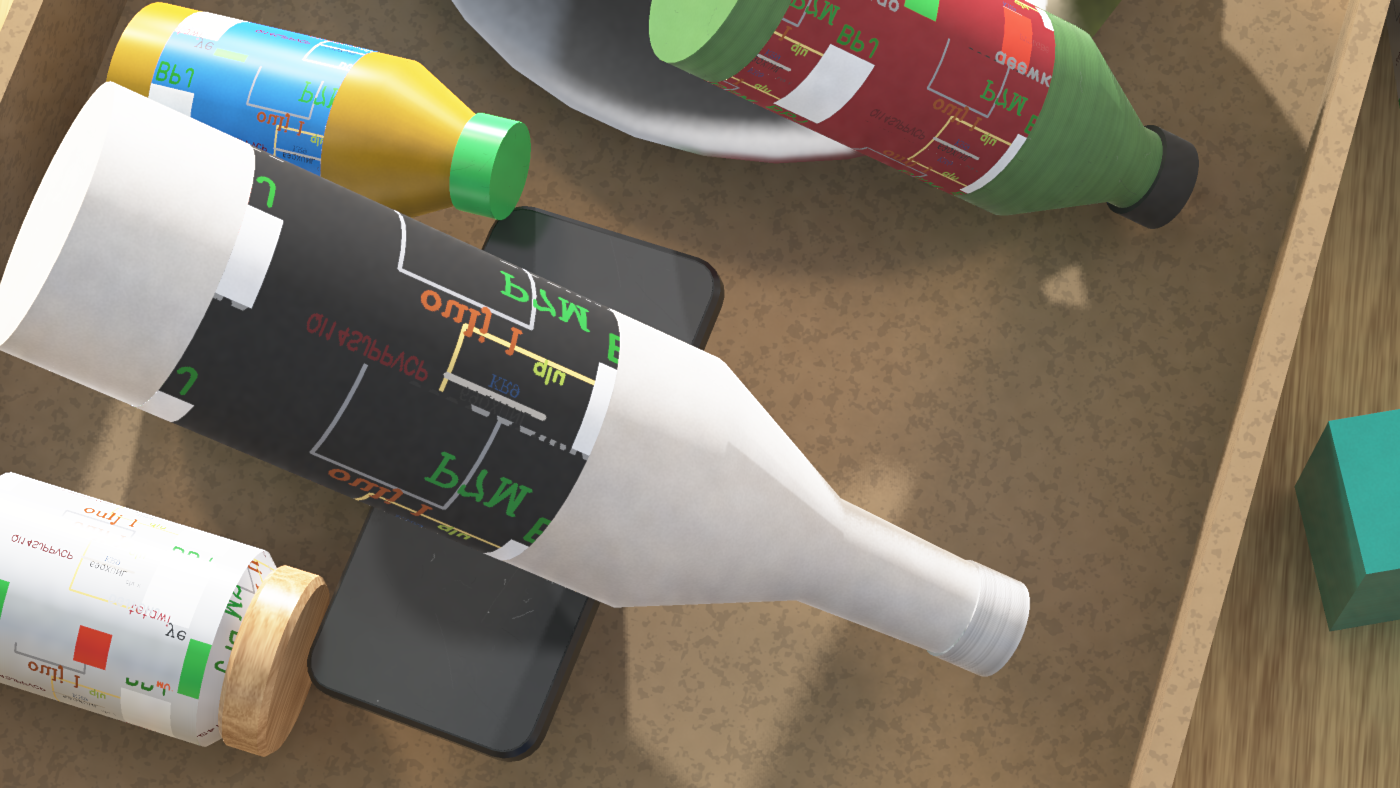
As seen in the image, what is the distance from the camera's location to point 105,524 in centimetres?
97.8

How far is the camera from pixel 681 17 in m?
0.97

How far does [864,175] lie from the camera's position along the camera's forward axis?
1.07m

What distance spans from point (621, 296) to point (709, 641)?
11.3cm

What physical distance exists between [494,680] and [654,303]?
121mm

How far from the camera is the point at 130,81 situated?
1.00 metres

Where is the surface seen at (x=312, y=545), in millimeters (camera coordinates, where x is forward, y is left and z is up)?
(1031, 120, -47)

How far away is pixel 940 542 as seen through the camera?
1028mm

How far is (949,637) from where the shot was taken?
954mm

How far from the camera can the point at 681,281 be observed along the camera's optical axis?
982mm

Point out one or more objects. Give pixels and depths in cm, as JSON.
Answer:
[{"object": "bottle", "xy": [943, 96], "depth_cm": 97.3}]

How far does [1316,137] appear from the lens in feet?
3.37

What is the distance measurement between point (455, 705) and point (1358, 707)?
10.90 inches

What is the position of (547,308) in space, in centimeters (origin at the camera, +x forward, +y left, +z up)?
(89.1, 4.1, 2.3)

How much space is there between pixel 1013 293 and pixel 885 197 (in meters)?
0.05

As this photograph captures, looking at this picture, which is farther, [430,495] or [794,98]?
[794,98]

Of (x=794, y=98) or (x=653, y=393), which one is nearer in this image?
(x=653, y=393)

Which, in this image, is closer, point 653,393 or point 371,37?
point 653,393
